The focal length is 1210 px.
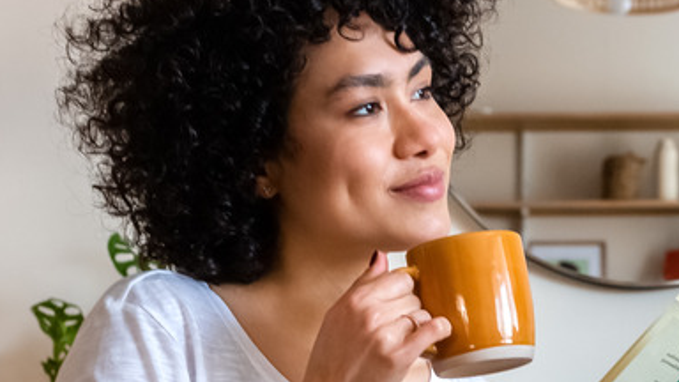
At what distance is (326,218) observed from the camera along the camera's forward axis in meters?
1.20

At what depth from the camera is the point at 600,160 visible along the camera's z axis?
200 cm

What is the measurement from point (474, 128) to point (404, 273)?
1.07 m

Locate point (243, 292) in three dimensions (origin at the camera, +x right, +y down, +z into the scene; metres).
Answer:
(-0.10, 0.11, 1.28)

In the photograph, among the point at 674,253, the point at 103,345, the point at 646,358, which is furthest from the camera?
the point at 674,253

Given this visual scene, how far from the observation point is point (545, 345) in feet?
6.70

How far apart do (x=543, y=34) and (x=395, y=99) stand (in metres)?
0.92

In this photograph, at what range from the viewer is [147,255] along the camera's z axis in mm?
1403

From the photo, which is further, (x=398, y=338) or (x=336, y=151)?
(x=336, y=151)

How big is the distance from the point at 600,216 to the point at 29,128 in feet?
3.33

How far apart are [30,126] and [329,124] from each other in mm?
1154

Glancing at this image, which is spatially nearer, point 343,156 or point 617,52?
point 343,156

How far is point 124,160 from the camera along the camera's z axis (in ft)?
4.56

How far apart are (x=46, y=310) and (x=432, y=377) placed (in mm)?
1079

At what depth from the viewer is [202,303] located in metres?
1.21

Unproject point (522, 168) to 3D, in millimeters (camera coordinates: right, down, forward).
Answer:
(309, -38, 2031)

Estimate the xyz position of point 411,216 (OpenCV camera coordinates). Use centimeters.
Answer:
(7, 2, 115)

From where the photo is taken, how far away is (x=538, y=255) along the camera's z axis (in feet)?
6.64

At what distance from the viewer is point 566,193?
2.01 m

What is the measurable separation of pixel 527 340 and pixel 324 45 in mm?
406

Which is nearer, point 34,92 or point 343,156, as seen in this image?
point 343,156

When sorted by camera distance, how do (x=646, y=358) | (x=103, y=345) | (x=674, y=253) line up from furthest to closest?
(x=674, y=253) > (x=103, y=345) > (x=646, y=358)

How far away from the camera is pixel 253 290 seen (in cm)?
129
